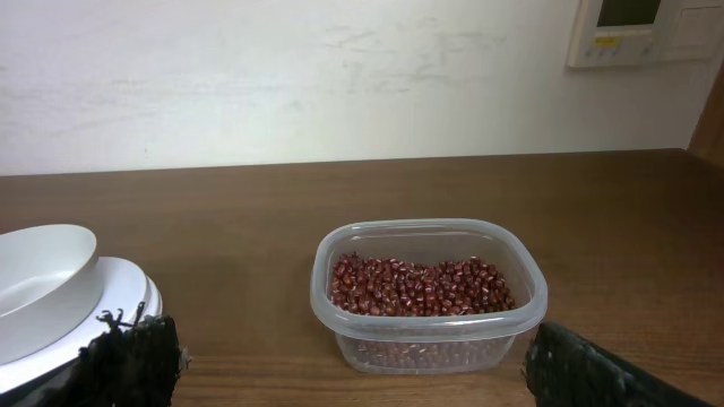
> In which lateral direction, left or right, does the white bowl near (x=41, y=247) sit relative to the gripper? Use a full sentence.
Relative to the gripper, the white bowl near (x=41, y=247) is on the left.
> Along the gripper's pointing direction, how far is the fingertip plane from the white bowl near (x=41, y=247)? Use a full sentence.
In the gripper's forward direction, the gap from the tips to the white bowl near (x=41, y=247) measures 19.4 cm.
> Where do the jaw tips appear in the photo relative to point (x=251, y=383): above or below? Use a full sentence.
The jaw tips appear above point (x=251, y=383) in the photo.
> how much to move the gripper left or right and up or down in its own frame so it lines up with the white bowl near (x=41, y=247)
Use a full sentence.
To center the white bowl near (x=41, y=247) on the tool axis, the gripper moves 27.4 cm to the left and 9.3 cm down.
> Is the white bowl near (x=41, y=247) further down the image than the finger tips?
No.
